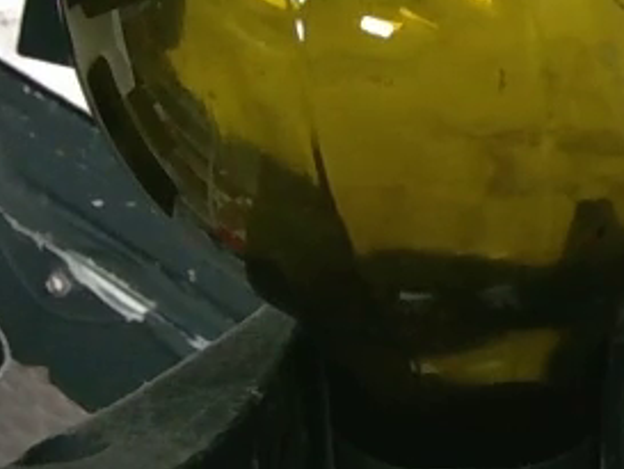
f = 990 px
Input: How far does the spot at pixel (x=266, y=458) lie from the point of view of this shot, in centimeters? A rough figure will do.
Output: Roughly 9 cm
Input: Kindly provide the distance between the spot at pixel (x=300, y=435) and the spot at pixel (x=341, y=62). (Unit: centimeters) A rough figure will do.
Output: Roughly 4 cm
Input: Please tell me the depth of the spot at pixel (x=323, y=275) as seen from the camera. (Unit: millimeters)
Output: Roughly 89 mm
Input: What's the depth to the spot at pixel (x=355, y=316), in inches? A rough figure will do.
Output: Roughly 4 in
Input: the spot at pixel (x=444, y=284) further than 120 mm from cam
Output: No
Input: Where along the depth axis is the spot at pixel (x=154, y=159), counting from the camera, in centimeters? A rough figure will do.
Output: Roughly 9 cm
